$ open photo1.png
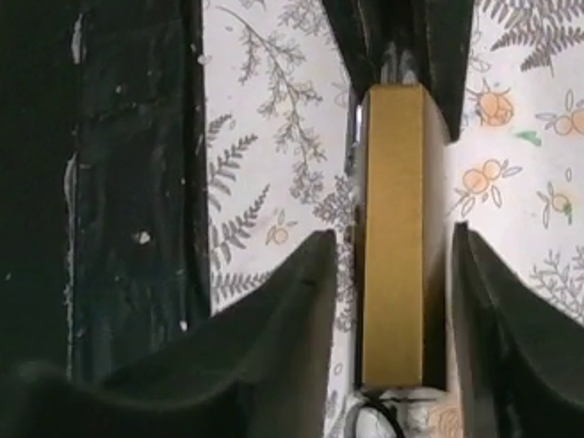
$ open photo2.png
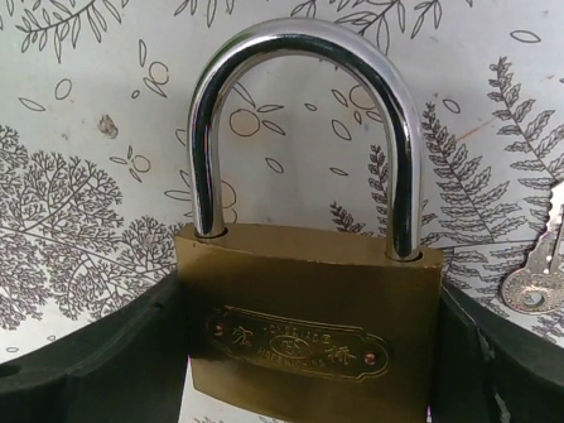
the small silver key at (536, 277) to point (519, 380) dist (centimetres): 7.8
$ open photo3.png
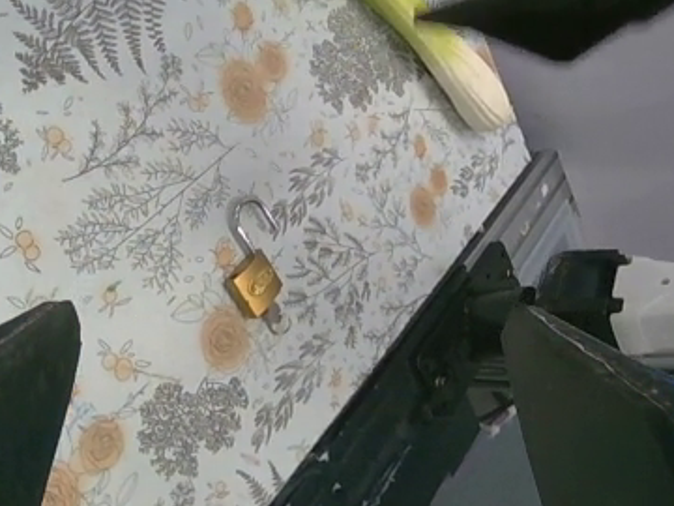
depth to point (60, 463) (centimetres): 37.6
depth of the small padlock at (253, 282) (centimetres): 48.1
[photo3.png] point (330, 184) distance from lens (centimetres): 56.8
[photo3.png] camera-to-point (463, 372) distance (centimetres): 66.8
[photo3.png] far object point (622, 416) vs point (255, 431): point (255, 431)
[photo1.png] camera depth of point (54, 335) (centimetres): 38.8
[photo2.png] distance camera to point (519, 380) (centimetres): 7.2
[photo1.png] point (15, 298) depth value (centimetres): 40.1
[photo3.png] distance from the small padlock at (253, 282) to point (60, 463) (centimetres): 16.5
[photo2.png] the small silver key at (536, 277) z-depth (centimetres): 14.0
